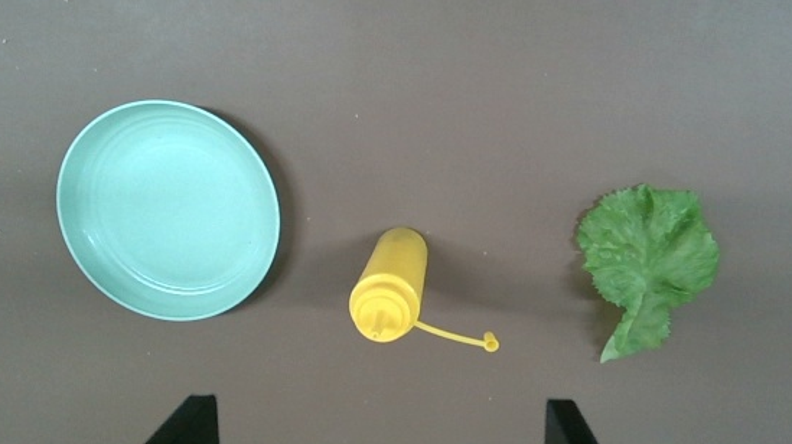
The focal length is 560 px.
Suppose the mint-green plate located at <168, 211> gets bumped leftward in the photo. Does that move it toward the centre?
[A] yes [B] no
B
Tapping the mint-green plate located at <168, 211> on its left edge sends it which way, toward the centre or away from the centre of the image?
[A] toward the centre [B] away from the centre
A
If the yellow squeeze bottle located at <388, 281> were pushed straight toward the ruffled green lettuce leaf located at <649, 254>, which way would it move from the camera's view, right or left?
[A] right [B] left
A
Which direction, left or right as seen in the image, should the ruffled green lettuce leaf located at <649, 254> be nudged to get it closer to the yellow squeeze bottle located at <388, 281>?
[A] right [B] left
B
